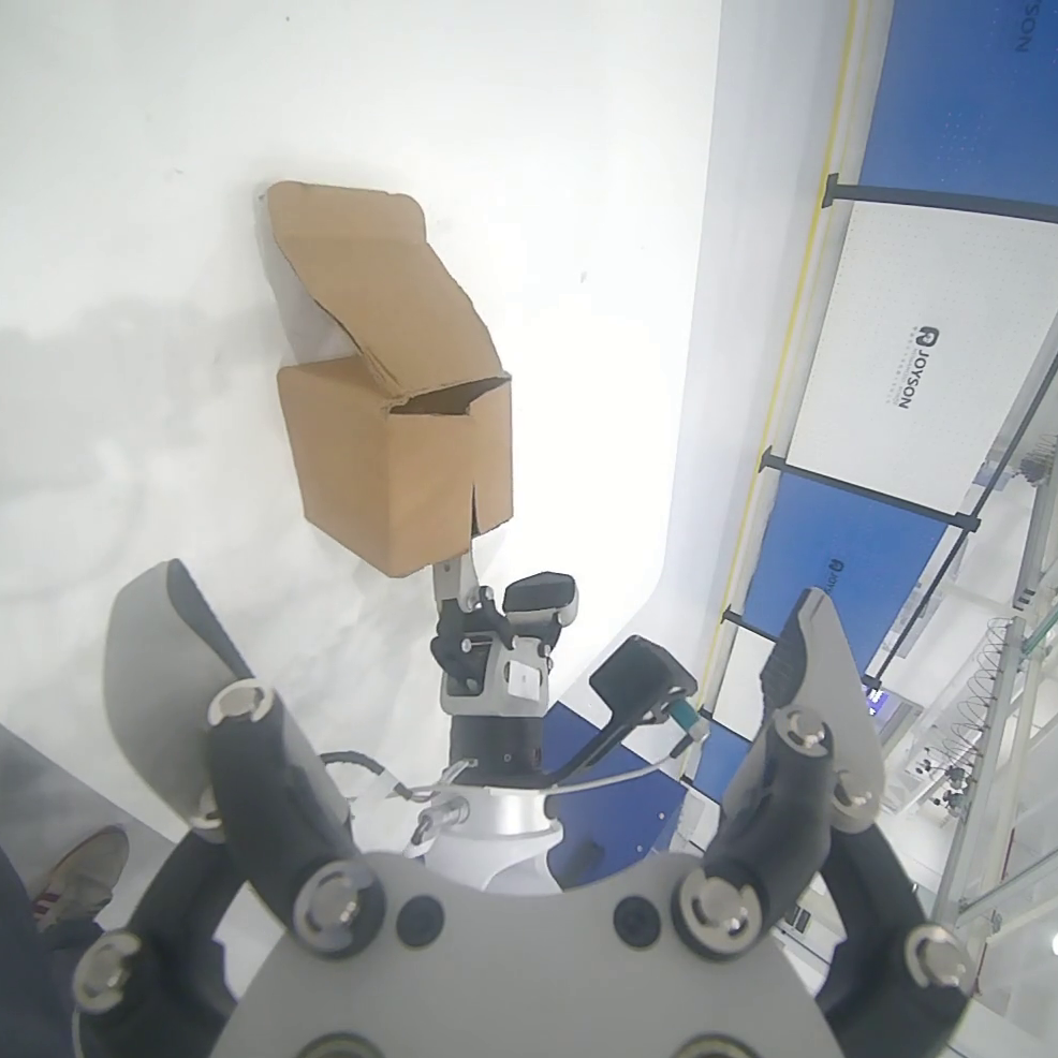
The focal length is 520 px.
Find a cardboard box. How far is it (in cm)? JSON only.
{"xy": [401, 450], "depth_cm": 21.2}
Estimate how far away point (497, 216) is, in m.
0.296
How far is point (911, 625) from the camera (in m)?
3.208
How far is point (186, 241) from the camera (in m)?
0.191
